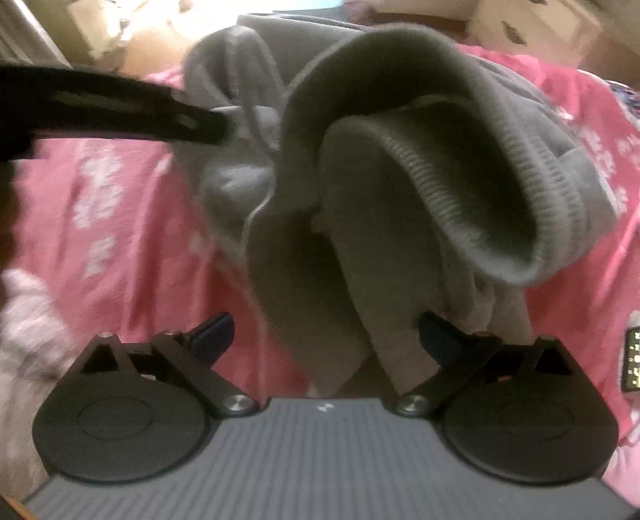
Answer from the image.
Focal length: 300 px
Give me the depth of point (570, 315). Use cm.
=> 17.4 cm
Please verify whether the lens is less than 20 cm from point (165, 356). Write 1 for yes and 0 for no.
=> 1
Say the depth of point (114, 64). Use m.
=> 1.022 m
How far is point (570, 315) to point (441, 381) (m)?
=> 0.199 m
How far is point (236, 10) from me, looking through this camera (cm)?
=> 111.7 cm
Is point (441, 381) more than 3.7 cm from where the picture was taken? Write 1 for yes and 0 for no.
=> 1
